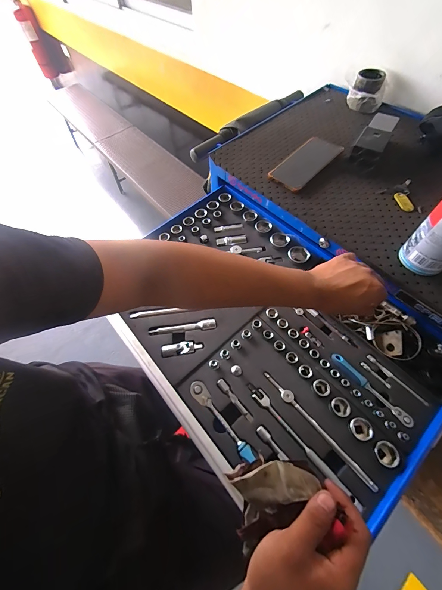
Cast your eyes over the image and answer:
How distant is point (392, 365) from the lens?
1.520 ft

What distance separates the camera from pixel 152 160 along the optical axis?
143.5 centimetres

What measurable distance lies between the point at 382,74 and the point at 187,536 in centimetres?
99.3

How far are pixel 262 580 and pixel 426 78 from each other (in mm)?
926

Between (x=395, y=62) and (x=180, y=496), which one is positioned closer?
(x=180, y=496)

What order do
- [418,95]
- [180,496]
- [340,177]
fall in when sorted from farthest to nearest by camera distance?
[418,95], [340,177], [180,496]

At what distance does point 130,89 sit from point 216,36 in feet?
2.87

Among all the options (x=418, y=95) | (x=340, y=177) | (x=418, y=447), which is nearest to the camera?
(x=418, y=447)

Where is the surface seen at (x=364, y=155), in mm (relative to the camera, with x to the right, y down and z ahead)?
(285, -280, 520)

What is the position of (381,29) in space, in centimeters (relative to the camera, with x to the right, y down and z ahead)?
(38.1, -63.3, 59.4)

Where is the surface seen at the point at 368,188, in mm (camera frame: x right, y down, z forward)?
(294, -217, 531)

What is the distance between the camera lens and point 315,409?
0.43 m

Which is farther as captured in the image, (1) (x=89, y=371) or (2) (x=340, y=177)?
(2) (x=340, y=177)

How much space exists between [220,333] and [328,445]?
225 mm

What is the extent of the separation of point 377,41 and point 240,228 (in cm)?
56.6

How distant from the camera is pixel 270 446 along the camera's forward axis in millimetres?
415

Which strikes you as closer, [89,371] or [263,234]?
[89,371]

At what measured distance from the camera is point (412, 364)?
18.34 inches

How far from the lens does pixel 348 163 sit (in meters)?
0.57

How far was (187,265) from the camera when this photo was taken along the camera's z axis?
0.31 m

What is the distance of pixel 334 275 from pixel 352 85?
568mm

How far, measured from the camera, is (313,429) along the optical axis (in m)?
0.42

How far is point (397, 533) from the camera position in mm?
1059
